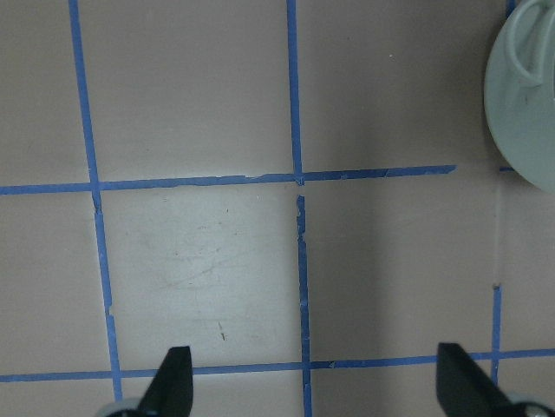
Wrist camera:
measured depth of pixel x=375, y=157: 468 mm.
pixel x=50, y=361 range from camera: 506 mm.
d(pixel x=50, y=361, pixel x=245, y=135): 378 mm.
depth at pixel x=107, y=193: 473 mm.
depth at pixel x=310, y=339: 504 mm.
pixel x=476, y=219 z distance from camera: 481 mm.
